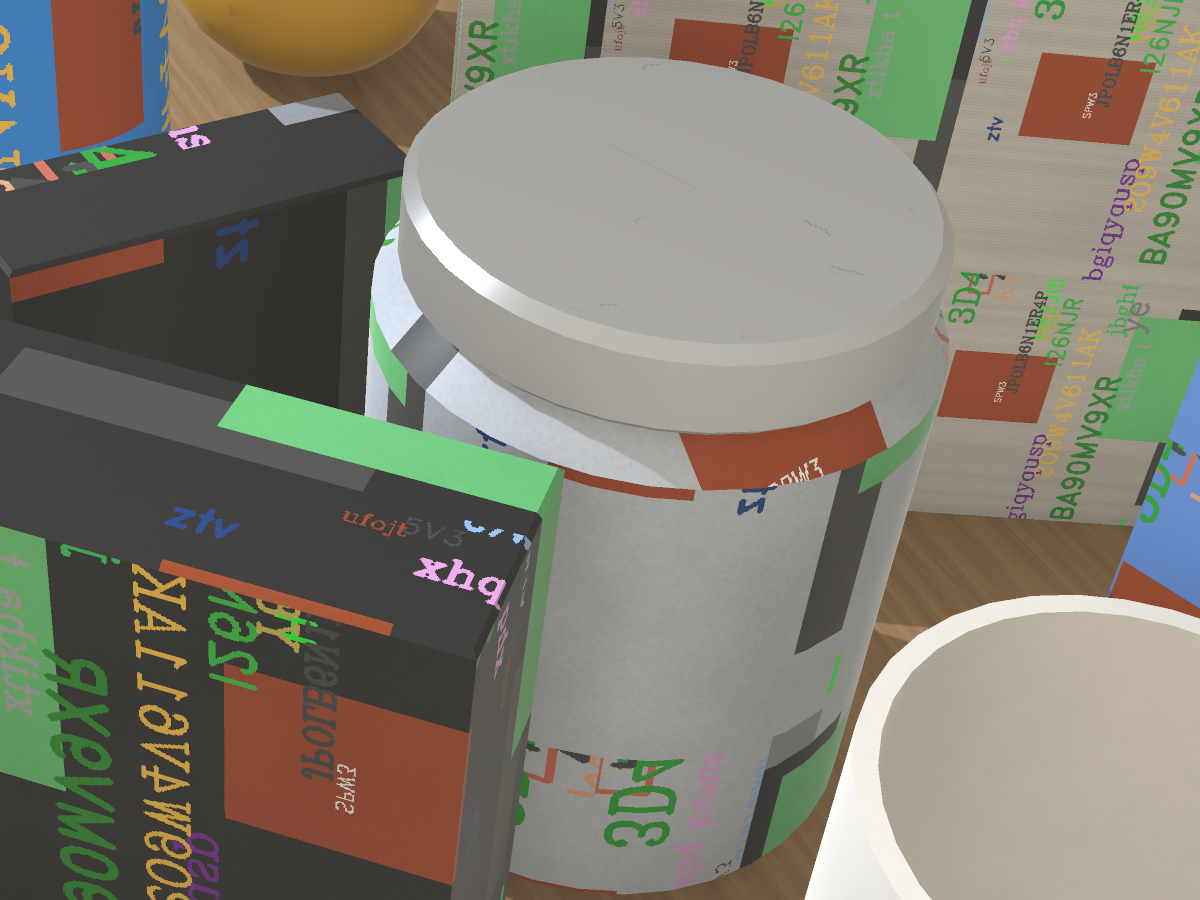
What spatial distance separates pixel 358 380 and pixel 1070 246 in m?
0.134

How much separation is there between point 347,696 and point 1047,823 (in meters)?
0.100

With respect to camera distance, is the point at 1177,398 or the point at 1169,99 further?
the point at 1177,398

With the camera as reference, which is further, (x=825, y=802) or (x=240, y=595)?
(x=825, y=802)

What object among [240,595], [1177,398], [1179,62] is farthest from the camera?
[1177,398]

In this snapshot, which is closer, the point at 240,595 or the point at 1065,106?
the point at 240,595

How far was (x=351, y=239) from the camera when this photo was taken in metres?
0.329

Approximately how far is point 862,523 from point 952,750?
0.122 feet

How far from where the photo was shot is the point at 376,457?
9.87 inches

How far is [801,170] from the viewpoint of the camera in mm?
285

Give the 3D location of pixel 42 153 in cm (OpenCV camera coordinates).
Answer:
(-10.7, -5.7, 37.3)

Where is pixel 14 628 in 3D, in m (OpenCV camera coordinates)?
(-0.074, 0.022, 0.245)

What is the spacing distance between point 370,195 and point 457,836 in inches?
4.85

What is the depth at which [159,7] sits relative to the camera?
379 millimetres

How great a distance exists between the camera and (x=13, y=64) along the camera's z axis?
0.359m

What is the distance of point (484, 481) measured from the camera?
0.819 ft

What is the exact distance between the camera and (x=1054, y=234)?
35.9 centimetres

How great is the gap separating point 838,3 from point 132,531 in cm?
15.9

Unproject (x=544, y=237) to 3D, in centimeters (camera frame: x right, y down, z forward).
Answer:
(-0.7, -2.9, 26.3)

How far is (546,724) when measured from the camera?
0.943 feet

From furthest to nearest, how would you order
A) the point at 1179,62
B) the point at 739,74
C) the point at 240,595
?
the point at 1179,62 > the point at 739,74 > the point at 240,595

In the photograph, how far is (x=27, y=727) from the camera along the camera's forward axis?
256 millimetres

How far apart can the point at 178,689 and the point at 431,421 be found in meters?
0.051
